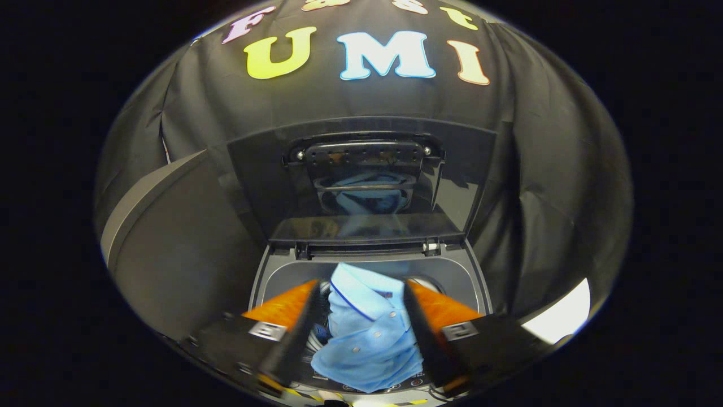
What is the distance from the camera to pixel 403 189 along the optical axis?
22.9cm

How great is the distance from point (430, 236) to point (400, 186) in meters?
0.118

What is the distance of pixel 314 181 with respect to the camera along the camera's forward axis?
0.224 metres

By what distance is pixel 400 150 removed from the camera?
7.55 inches

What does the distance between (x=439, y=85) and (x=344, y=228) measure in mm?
689

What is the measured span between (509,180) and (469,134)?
2.431ft

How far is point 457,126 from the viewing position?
170 mm

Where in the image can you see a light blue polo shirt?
(370, 333)

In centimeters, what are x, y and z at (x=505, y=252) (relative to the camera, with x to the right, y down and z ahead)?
(71.2, 27.0, 69.6)

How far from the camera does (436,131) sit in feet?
0.581

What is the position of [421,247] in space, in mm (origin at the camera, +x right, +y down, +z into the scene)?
(90, 77, 287)

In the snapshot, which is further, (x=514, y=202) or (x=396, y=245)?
(x=514, y=202)

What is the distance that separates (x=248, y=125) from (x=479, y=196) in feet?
2.682

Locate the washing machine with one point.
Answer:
(370, 265)

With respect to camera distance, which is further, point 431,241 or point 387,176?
point 431,241

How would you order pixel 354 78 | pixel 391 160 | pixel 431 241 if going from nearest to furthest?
pixel 391 160
pixel 431 241
pixel 354 78

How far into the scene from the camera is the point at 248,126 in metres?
0.558

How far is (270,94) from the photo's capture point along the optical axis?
0.502 meters

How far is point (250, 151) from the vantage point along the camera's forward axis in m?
0.184
